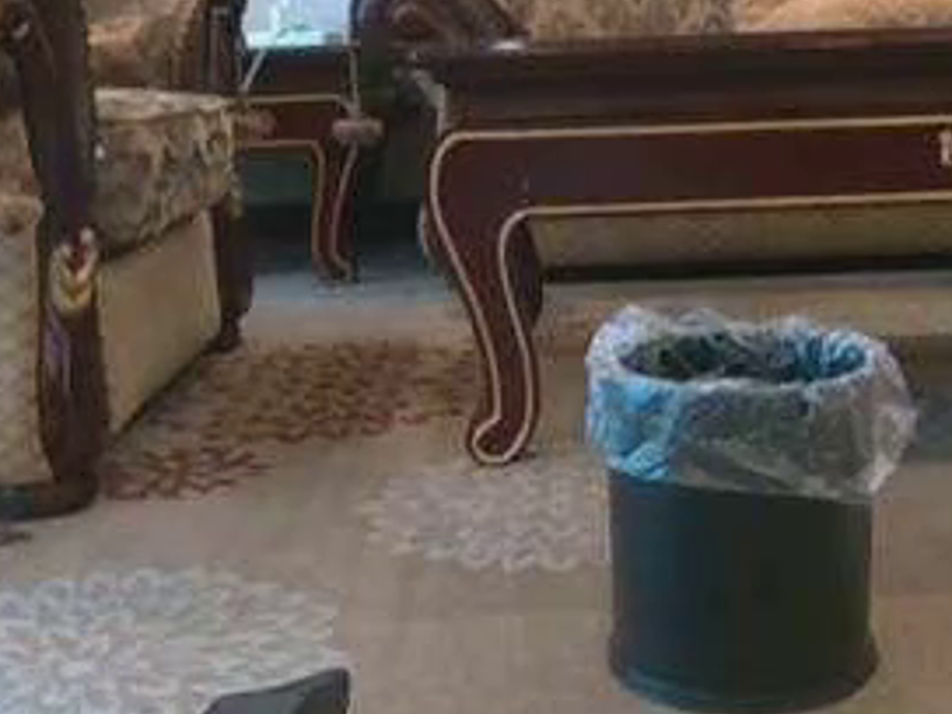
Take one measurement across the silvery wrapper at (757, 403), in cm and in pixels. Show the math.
Real size ≈ 27.3 cm
Edges: (589, 386), (916, 420)
Apparent size = √((916 − 589)² + (420 − 386)²) = 329 px
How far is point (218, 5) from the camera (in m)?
2.272
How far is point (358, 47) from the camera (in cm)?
280.6
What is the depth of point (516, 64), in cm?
158.5
